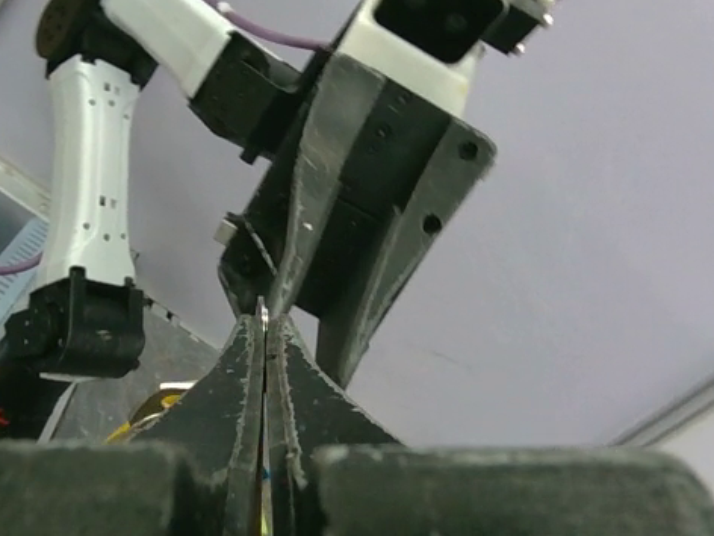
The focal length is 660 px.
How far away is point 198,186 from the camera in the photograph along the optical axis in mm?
765

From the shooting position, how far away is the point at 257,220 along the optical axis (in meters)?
0.26

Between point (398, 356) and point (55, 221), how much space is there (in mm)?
541

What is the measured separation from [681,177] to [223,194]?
21.06 inches

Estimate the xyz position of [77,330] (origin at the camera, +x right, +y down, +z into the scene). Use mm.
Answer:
(-198, 45, 443)

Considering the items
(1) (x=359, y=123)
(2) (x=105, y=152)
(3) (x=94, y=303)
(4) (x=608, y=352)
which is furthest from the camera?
(4) (x=608, y=352)

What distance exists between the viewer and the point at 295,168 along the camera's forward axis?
0.23 m

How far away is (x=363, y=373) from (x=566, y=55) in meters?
0.47

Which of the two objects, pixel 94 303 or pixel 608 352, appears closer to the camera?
pixel 94 303

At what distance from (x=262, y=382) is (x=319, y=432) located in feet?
0.08

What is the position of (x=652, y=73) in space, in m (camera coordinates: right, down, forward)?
(0.315, -0.210, 0.741)

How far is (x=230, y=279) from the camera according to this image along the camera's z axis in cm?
25.6

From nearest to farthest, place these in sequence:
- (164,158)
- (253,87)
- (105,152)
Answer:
(253,87) < (105,152) < (164,158)

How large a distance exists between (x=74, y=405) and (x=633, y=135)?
0.66m

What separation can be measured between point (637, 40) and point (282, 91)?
0.52 m

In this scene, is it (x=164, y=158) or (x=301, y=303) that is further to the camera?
(x=164, y=158)

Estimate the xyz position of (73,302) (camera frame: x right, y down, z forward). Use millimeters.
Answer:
(-202, 24, 445)

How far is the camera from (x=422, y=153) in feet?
0.86

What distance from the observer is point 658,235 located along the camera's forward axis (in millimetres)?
842

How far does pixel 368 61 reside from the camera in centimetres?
25.5

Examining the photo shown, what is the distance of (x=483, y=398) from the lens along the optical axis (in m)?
0.96

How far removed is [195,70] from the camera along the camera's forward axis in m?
0.40
